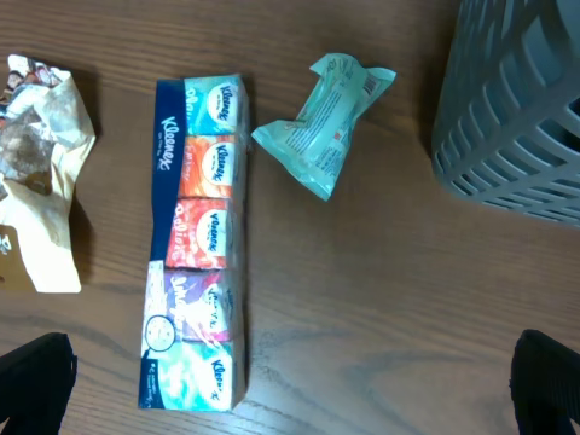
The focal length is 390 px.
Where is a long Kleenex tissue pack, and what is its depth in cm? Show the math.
Pixel: (191, 378)
Endpoints: (190, 410), (208, 77)
Size in the image = sqrt((208 - 190)**2 + (410 - 77)**2) = 333 px
Actual size ~ 26.2 cm
Depth = focal length * actual size / size in the image = 390 * 26.2 / 333 = 30.7 cm
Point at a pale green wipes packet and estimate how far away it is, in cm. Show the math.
Pixel: (307, 140)
Endpoints: (288, 170), (351, 55)
Size in the image = sqrt((351 - 288)**2 + (170 - 55)**2) = 131 px
Actual size ~ 11.1 cm
Depth = focal length * actual size / size in the image = 390 * 11.1 / 131 = 33.0 cm
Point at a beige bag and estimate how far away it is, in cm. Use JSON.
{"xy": [9, 227], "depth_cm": 33.3}
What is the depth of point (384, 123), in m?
0.364
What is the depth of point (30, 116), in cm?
34.9
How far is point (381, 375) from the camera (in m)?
0.331
